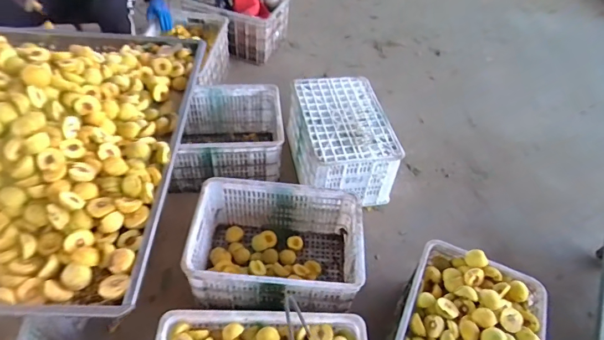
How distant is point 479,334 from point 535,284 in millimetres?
256

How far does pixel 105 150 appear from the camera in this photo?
1.092 meters

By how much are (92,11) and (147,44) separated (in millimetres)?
425

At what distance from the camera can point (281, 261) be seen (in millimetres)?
1396

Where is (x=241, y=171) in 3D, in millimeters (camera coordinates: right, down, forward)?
(-225, 7, 1529)

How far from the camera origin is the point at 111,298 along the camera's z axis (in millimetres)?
910

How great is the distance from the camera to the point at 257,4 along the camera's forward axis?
198.1 centimetres

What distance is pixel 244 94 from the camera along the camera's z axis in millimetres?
1622

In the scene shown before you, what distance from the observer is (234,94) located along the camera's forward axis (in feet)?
5.335

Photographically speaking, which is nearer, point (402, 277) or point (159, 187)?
point (159, 187)

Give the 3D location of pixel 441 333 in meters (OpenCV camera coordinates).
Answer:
(0.351, 0.411, 1.026)

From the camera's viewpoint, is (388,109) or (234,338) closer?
(234,338)

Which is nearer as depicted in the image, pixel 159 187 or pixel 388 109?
pixel 159 187

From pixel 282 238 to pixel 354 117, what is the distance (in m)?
0.524

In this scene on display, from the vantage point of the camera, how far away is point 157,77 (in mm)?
1374

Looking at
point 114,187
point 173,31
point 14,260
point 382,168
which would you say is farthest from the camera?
point 173,31

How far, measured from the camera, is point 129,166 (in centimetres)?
106.9

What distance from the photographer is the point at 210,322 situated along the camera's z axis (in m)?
1.062

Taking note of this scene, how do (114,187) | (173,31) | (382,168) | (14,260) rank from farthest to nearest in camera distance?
1. (173,31)
2. (382,168)
3. (114,187)
4. (14,260)

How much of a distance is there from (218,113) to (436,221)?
0.976 metres

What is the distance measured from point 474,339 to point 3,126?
125.6 cm

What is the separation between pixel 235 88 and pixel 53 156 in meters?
0.772

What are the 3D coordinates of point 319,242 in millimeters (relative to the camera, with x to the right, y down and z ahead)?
(63, 261, 1464)
